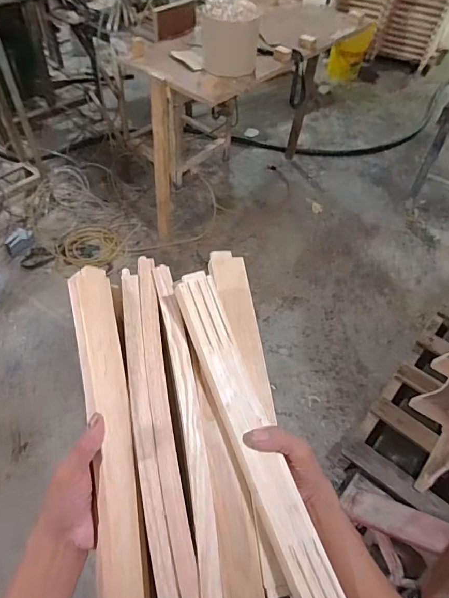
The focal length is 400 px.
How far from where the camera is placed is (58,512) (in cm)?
36.7

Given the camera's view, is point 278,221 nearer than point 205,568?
No

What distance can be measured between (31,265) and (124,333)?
192.5cm

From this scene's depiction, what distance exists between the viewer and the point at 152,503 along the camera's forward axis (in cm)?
38.8

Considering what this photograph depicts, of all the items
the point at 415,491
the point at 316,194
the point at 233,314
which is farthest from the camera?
the point at 316,194

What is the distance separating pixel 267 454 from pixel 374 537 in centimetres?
110.1

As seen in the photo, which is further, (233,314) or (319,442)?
(319,442)

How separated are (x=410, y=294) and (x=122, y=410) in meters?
2.129

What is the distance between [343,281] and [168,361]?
1851 millimetres

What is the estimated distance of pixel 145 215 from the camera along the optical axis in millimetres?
2457

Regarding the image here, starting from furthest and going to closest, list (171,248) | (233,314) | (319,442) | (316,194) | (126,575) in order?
(316,194) → (171,248) → (319,442) → (233,314) → (126,575)

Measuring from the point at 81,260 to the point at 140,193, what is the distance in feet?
2.144

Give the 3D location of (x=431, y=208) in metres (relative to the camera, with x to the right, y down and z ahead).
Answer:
(1.270, -0.536, 2.627)

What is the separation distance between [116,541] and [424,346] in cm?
172.3

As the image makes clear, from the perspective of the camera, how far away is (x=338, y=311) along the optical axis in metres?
2.084

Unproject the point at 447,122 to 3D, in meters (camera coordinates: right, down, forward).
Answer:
(1.010, -0.788, 1.994)

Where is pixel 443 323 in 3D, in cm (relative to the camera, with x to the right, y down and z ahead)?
(102.5, 13.0, 192.8)

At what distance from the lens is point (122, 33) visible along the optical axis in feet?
7.510

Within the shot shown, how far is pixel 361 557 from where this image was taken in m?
0.401

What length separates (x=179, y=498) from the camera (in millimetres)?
393

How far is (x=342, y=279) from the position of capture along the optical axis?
2182 millimetres

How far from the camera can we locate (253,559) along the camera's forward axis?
15.65 inches

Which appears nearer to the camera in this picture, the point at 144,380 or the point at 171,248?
the point at 144,380
